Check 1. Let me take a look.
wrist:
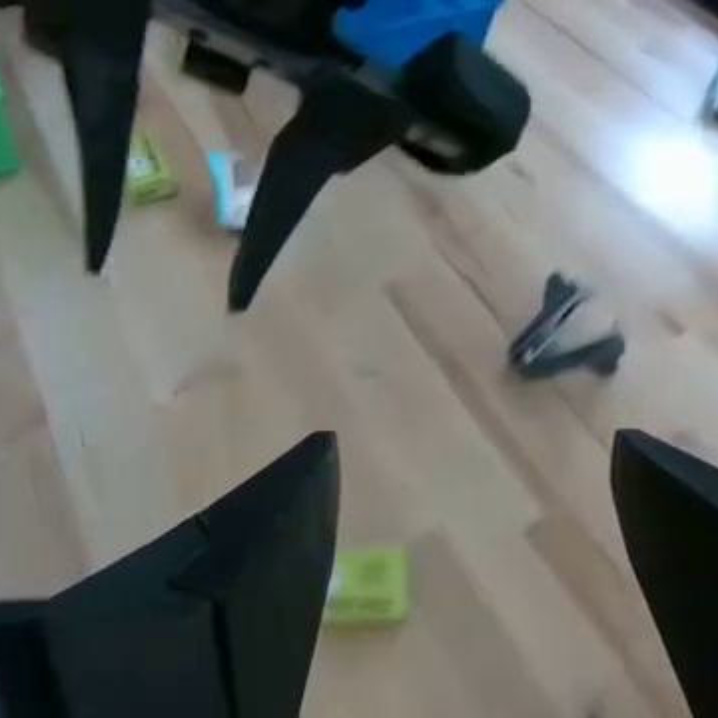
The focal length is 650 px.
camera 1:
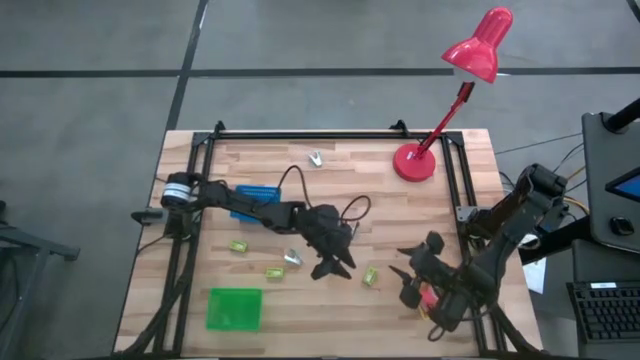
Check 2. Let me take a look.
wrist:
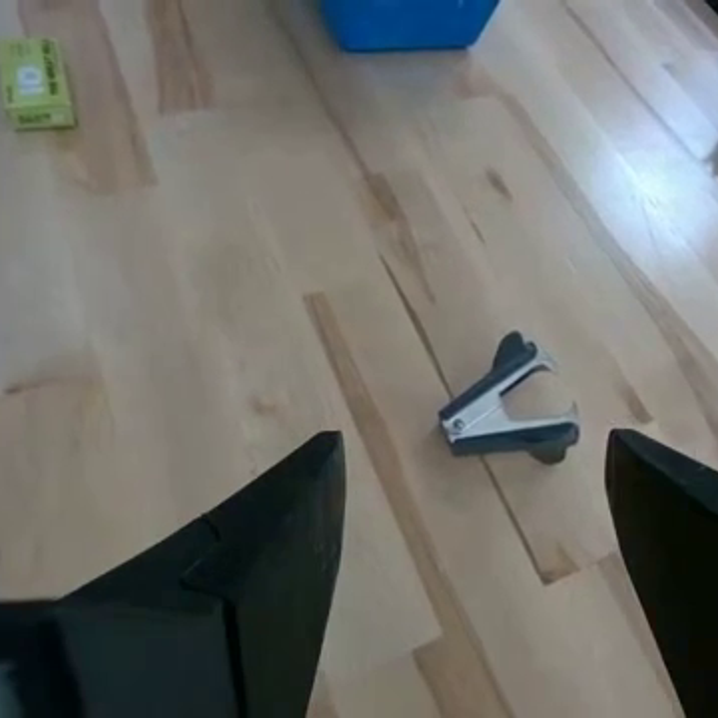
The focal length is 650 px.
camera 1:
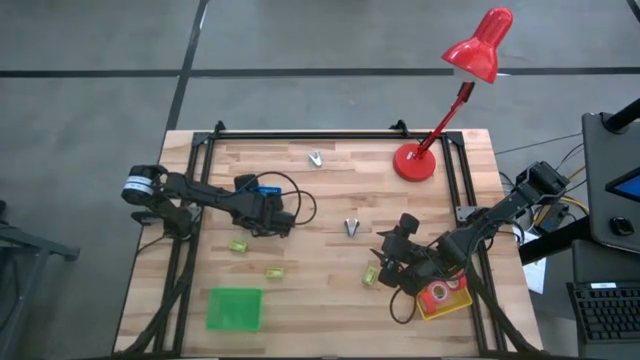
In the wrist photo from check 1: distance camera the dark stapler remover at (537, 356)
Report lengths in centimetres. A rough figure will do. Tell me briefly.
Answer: About 33 cm.
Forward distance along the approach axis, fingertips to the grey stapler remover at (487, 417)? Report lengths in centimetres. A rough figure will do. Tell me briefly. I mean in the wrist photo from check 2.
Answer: 15 cm or so.
